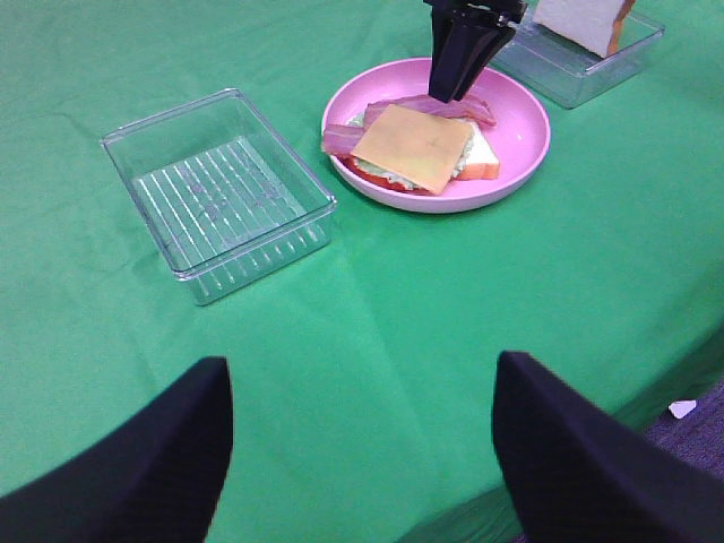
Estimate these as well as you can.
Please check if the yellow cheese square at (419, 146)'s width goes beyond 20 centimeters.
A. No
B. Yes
A
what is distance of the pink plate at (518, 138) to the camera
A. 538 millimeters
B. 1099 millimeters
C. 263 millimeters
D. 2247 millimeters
A
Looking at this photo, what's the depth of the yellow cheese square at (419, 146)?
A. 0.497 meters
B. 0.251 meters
A
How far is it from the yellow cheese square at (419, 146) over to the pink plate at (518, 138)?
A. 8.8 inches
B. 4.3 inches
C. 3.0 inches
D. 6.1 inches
B
